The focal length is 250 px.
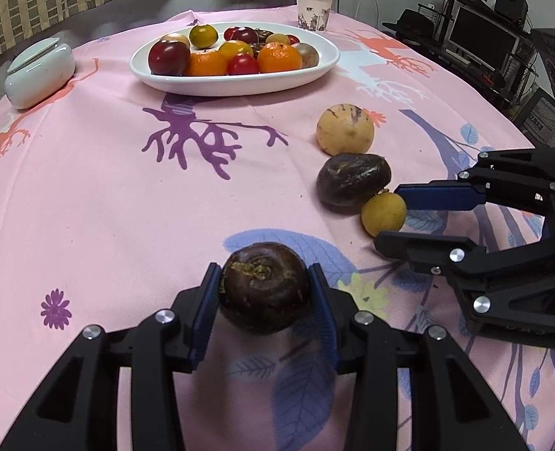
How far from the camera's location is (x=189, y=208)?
14.7cm

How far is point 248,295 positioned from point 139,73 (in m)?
0.226

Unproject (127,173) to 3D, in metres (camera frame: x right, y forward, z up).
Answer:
(-0.108, 0.157, 0.036)

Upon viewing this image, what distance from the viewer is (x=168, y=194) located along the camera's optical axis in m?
0.150

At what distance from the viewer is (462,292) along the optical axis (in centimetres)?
8.2

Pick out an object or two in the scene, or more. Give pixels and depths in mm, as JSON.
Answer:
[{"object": "white platter", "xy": [235, 83], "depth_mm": 181}, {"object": "dark round fruit", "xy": [264, 286], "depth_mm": 104}, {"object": "small yellow fruit", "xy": [383, 215], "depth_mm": 131}, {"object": "pink tablecloth", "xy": [99, 211], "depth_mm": 138}]

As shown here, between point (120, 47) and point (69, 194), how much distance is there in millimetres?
359

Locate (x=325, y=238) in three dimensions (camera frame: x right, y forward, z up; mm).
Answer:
(28, 145, -8)

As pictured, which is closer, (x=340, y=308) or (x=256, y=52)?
(x=340, y=308)

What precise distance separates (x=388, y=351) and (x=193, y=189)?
5.50 inches

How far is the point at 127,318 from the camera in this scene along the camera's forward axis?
0.108 m

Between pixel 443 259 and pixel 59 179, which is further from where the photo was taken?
pixel 59 179

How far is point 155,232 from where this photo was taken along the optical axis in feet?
0.446

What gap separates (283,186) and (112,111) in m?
0.183

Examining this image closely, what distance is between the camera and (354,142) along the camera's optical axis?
15.9 cm

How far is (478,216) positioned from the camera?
163mm

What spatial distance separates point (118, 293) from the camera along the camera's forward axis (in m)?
0.114

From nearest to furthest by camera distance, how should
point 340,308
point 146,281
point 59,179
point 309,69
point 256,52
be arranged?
point 340,308, point 146,281, point 59,179, point 309,69, point 256,52
